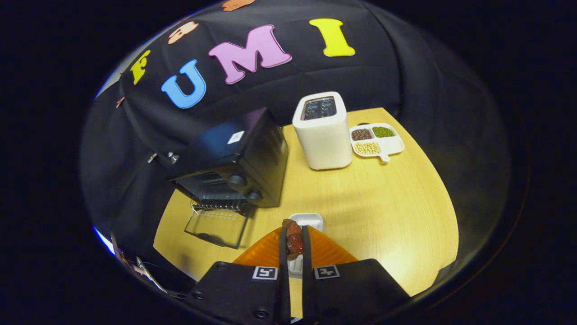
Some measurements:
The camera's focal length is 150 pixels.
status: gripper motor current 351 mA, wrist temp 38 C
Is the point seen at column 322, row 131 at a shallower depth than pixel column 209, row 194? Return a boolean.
true
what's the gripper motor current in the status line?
351 mA
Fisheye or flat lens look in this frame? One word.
Fisheye
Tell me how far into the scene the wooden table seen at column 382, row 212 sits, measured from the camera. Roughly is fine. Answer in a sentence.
The camera's distance to the wooden table seen at column 382, row 212 comes out to 252 millimeters.
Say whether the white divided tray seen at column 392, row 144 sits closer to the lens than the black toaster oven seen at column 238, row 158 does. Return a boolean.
false
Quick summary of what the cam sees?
A gripper holds a reddish-brown item over a light wood table with a black toaster oven, a tall white appliance and a white divided tray, in front of a dark cloth with colored letters.
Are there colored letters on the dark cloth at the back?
Yes, there are colored letters on the dark cloth.
